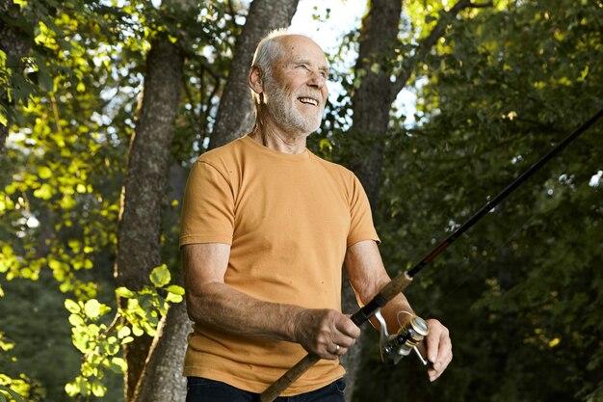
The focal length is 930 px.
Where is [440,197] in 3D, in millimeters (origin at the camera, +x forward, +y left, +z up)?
(11008, -1656, 46)

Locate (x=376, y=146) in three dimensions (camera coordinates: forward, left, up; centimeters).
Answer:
(838, -68, 50)

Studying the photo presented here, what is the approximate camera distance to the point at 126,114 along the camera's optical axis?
30.2 ft

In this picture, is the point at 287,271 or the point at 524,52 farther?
the point at 524,52

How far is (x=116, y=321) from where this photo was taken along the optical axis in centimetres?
530

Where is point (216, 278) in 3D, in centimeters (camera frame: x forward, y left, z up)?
(249, 23, -21)

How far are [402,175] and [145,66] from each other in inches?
166

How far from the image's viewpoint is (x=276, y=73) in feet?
9.58

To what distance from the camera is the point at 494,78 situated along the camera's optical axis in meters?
8.30

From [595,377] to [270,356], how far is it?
13.3 m

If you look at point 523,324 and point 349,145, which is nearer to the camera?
point 349,145

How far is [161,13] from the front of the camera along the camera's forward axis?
6582 millimetres

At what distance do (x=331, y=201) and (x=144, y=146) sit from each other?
4233 millimetres

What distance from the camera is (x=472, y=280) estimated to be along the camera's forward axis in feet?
58.1

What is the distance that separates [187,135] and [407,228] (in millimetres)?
3278

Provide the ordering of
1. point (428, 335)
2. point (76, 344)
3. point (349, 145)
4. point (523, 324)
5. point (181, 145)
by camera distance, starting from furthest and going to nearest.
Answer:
point (523, 324) > point (181, 145) > point (349, 145) > point (76, 344) > point (428, 335)

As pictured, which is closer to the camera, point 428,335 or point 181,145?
point 428,335

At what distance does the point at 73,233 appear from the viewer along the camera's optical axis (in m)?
18.6

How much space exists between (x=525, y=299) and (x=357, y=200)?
324 inches

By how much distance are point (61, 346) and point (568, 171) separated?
934cm

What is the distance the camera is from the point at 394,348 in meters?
2.44

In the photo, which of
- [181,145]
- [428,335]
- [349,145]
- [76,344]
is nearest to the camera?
[428,335]

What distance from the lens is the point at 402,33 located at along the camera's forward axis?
14289mm
